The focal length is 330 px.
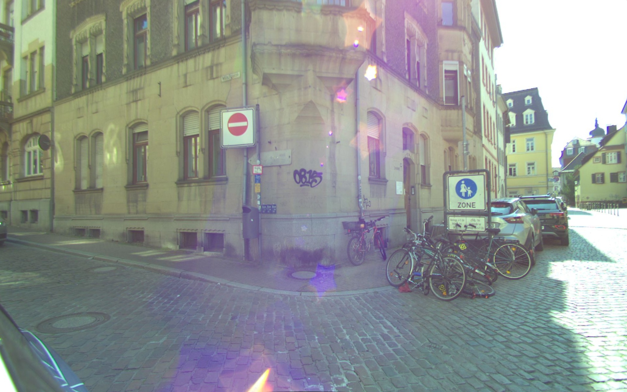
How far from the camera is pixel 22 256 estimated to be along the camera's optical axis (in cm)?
795

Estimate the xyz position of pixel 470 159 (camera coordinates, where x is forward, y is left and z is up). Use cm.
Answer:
(1870, -929, 196)

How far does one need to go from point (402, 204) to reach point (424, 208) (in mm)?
1943

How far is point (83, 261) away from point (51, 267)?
0.72 meters

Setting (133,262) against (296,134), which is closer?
(296,134)

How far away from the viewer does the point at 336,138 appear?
761 centimetres

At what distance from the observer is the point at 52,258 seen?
8.02 meters

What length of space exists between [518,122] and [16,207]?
4757cm

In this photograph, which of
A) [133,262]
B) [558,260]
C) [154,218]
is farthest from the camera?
[133,262]

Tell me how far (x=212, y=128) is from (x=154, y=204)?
2.87 m

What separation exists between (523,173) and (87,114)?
145 feet

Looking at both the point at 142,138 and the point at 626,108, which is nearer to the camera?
the point at 142,138

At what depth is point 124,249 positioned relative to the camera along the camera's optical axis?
8944 mm

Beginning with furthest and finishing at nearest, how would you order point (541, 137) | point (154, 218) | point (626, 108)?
point (626, 108) > point (541, 137) > point (154, 218)

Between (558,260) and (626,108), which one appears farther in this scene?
(626,108)

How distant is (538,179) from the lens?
1525 inches

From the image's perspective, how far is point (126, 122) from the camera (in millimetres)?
10293

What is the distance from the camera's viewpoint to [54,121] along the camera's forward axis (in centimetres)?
1270

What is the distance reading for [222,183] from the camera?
26.8 feet

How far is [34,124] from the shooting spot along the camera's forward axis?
13.5 meters

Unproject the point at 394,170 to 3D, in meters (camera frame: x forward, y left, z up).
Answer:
(10.16, -2.67, 0.74)

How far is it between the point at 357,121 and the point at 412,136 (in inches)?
177

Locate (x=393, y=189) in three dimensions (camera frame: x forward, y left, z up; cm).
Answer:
(1004, -263, 15)
